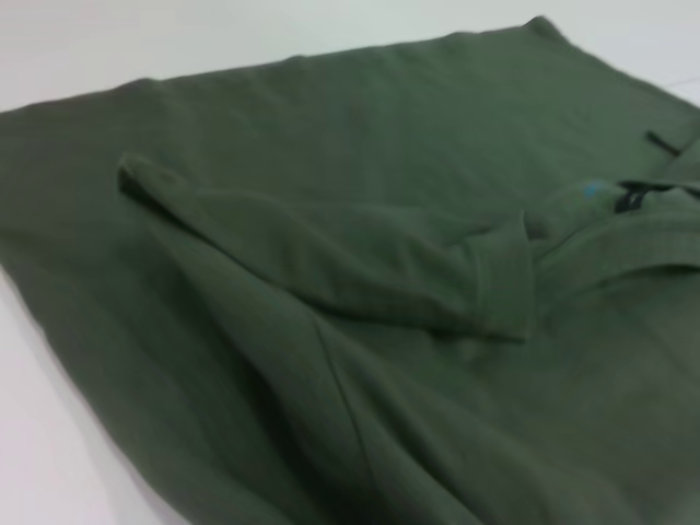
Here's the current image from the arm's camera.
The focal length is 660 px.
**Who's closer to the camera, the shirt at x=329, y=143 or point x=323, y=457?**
Point x=323, y=457, I think.

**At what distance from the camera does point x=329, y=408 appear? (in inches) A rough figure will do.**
10 inches or so.

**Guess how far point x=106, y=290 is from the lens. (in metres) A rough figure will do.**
That's 0.29 metres.

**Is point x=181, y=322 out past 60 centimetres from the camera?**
no

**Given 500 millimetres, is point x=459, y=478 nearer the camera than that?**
yes

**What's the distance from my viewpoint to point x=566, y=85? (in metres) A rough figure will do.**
0.54 metres.

